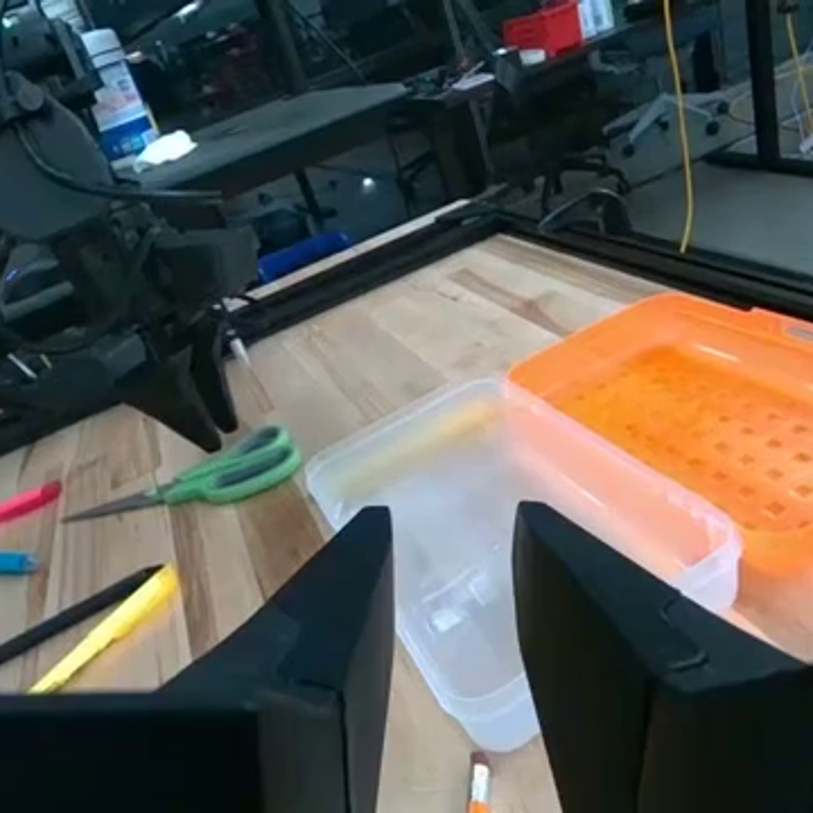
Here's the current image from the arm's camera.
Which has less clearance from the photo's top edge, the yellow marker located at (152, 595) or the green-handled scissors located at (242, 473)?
the green-handled scissors
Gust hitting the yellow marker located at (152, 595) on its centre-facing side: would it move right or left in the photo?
left
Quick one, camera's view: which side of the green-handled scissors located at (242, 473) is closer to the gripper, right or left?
right
